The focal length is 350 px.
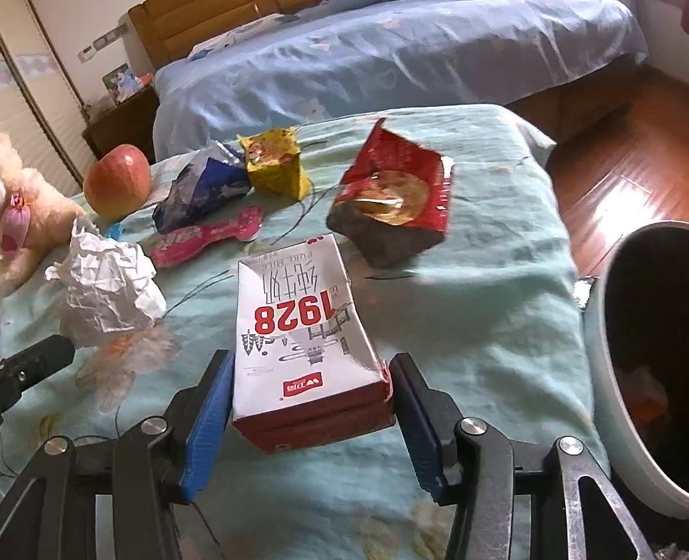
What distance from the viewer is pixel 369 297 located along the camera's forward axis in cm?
17.4

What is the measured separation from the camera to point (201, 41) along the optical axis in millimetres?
1760

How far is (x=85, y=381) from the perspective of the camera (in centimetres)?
19.6

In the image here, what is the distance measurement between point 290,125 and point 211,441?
487mm

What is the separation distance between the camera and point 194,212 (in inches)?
11.10

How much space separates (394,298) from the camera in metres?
0.168

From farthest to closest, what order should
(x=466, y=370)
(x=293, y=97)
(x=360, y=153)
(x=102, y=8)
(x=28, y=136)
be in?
(x=102, y=8)
(x=28, y=136)
(x=293, y=97)
(x=360, y=153)
(x=466, y=370)

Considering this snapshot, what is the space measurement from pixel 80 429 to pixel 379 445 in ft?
0.624

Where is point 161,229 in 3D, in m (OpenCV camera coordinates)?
(-0.163, -0.045, 0.281)

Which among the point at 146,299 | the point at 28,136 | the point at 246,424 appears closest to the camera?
the point at 246,424

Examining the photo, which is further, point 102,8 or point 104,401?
point 102,8

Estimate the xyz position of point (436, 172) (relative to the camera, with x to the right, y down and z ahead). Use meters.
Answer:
(0.052, -0.058, 0.183)

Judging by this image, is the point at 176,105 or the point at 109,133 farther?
the point at 109,133

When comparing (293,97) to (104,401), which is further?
(293,97)

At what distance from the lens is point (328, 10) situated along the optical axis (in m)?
1.394

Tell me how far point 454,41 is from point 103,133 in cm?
198.5

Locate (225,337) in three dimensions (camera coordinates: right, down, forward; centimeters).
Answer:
(-6.8, 3.4, 19.3)

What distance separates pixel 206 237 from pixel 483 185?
20.7cm

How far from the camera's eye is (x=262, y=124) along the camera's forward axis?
1.538ft

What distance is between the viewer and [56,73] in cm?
131.6

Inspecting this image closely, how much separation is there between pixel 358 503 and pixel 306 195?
0.219 meters

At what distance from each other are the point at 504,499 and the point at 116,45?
2.604 metres

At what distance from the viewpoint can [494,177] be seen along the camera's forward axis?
22.2 centimetres
